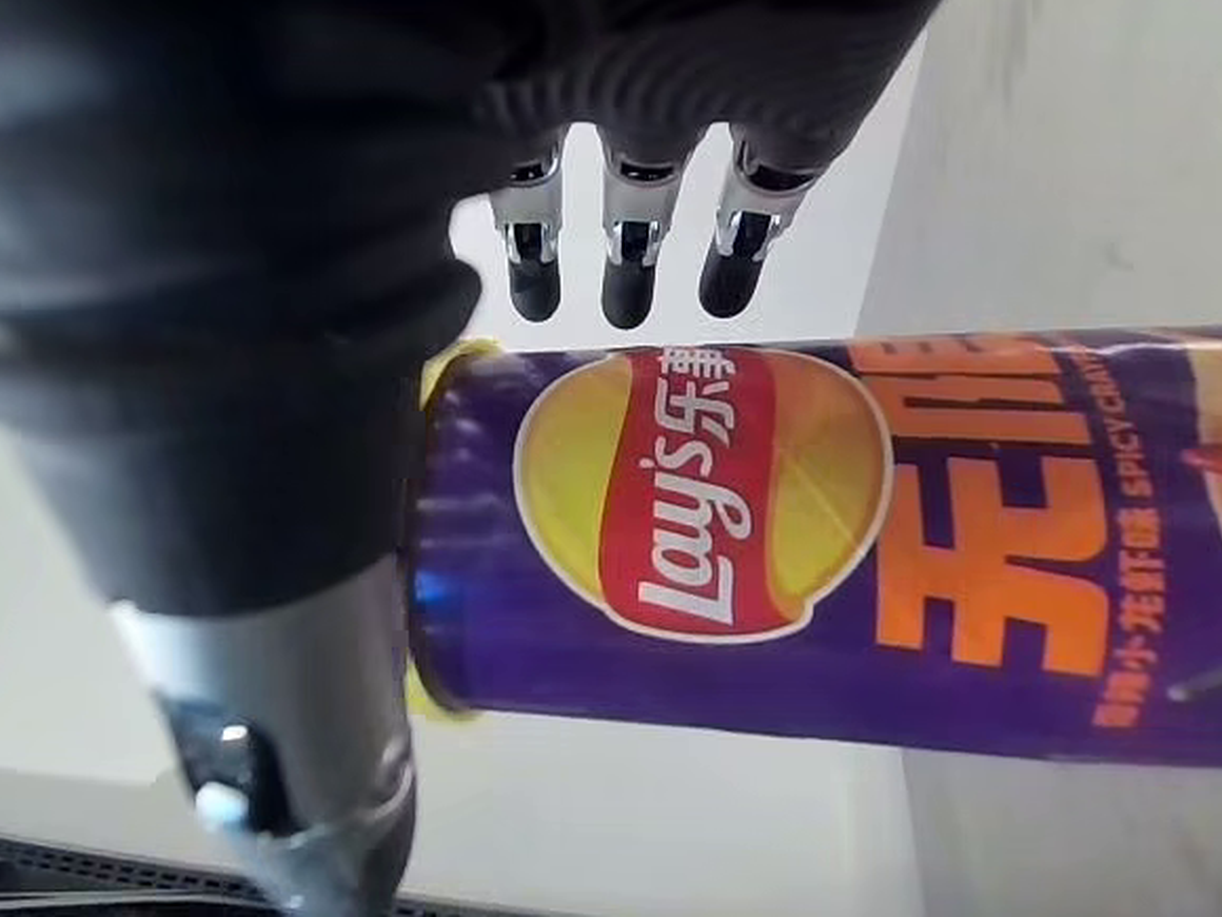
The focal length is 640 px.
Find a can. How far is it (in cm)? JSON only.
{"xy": [923, 542], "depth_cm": 7.7}
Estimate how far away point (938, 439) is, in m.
0.082
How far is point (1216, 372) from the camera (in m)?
0.082
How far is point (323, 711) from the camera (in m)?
0.067
